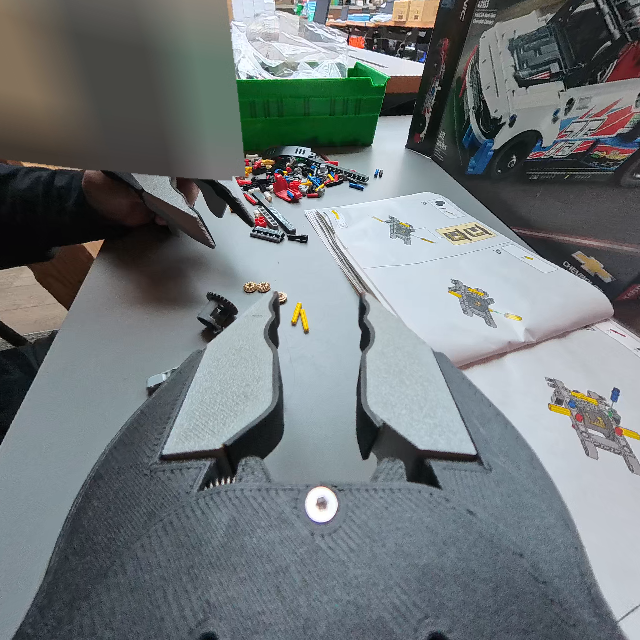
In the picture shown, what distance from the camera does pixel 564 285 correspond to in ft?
0.799

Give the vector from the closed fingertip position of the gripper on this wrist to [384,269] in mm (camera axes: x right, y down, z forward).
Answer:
(65, -36, 114)

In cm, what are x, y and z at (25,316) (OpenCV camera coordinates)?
(-124.4, -1.6, 113.5)

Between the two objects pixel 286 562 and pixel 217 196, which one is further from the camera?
pixel 217 196

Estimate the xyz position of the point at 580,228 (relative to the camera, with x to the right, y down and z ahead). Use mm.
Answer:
(251, -88, 259)

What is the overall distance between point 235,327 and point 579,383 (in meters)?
0.240

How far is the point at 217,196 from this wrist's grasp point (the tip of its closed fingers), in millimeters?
173

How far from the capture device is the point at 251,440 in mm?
67

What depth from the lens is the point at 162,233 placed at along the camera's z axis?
1.053 ft

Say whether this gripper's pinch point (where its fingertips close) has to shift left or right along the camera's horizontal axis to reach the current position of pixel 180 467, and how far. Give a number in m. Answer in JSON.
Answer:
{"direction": "left", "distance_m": 0.030}

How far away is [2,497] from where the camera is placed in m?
0.147

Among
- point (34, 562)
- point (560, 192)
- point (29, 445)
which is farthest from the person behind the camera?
point (560, 192)

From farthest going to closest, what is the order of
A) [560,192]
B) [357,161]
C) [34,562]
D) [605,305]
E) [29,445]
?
[357,161], [560,192], [605,305], [29,445], [34,562]

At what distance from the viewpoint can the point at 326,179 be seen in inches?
16.80

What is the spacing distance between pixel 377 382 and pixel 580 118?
0.353 m

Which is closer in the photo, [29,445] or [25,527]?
[25,527]

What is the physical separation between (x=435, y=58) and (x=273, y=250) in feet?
1.396

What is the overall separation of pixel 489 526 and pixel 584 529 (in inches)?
6.17

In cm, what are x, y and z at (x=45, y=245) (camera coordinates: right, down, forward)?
(-31.8, -8.6, 31.0)

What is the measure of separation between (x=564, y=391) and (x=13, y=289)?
190.4cm

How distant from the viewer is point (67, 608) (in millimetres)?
41

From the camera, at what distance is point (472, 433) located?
0.219 feet

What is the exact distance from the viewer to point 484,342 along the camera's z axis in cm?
20.4

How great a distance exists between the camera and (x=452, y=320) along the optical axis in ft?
0.717

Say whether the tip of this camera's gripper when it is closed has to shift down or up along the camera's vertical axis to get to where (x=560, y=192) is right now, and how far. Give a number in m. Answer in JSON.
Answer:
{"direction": "up", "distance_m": 0.117}

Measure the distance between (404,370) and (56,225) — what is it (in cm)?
39.4

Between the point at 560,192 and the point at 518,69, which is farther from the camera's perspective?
the point at 518,69
